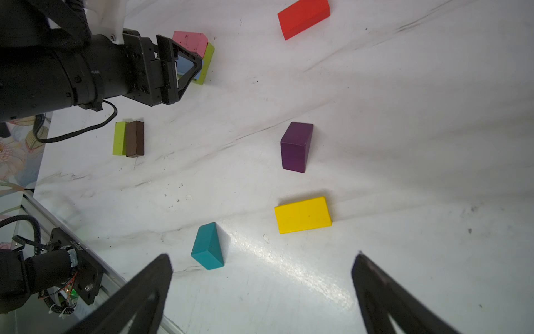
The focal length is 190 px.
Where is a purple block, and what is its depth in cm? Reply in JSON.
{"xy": [295, 140], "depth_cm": 21.2}
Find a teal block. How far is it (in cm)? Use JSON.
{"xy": [206, 253], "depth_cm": 24.5}
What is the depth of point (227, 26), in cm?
29.7
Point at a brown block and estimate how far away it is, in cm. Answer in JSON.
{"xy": [134, 136], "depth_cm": 34.0}
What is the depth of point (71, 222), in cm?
42.2
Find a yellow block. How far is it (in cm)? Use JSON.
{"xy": [304, 215], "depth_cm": 21.2}
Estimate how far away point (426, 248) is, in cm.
18.0
